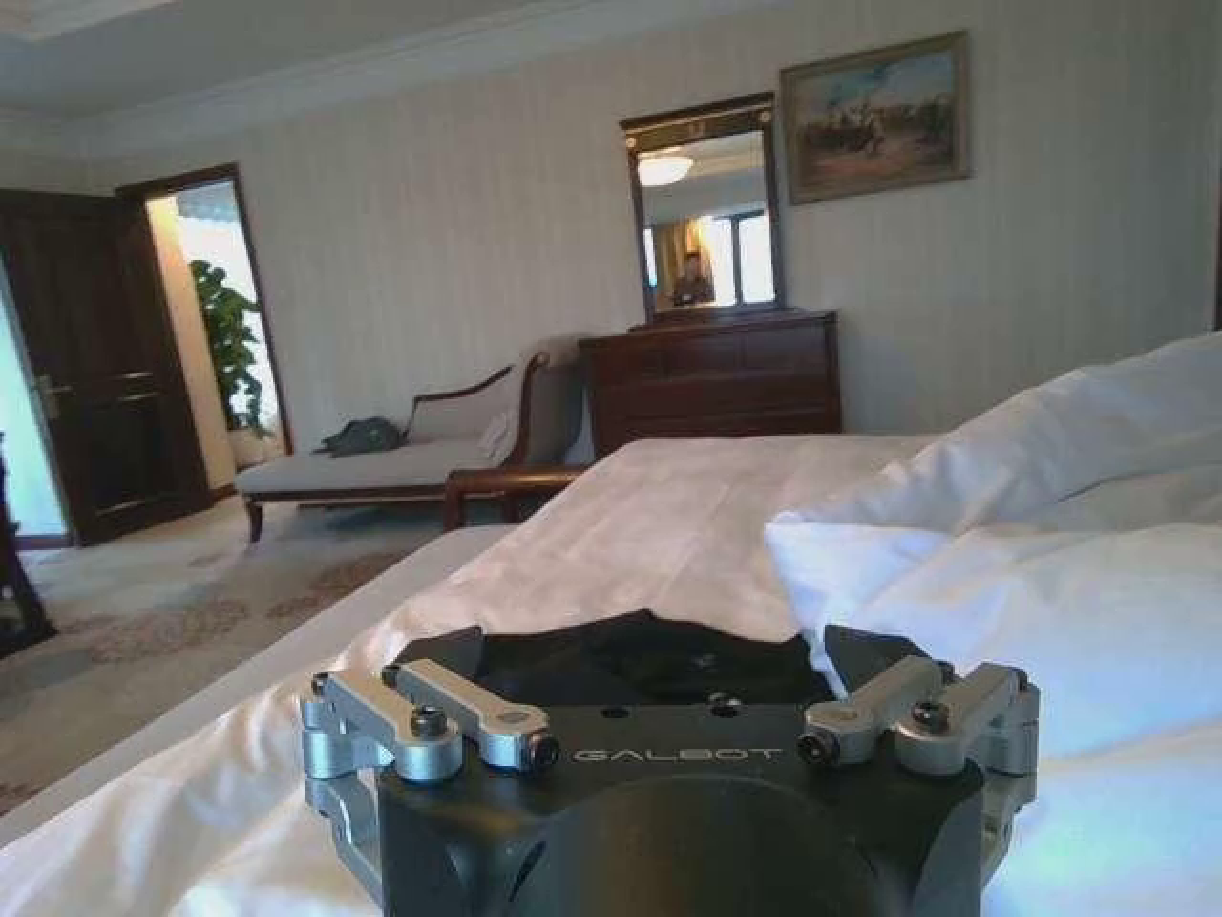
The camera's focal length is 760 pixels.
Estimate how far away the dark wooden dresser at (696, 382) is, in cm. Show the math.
Real span ≈ 105.6 cm
Opposite edges: (591, 393), (836, 369)
Apparent span = √((836 − 591)² + (393 − 369)²) = 246 px
Distance = focal length × real span / apparent span = 760 × 105.6 / 246 = 326.2 cm
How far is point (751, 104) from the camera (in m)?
3.276
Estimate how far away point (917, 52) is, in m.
3.108
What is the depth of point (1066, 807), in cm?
33.5
